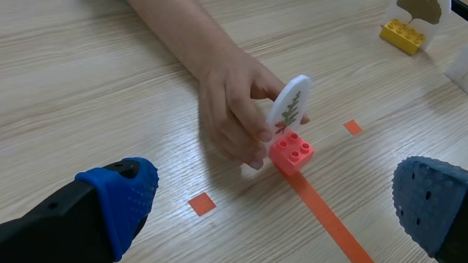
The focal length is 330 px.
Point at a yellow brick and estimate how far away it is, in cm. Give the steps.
Pixel: (396, 33)
Opposite edges: (385, 25), (419, 46)
Size in the image = √((419 - 385)² + (46 - 25)²) = 40 px
True size ≈ 6.4 cm
Distance from the camera = focal length · true size / size in the image = 330 · 6.4 / 40 = 52.8 cm
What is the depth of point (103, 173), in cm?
9.2
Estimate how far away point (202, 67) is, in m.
0.376
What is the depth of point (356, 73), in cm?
48.1
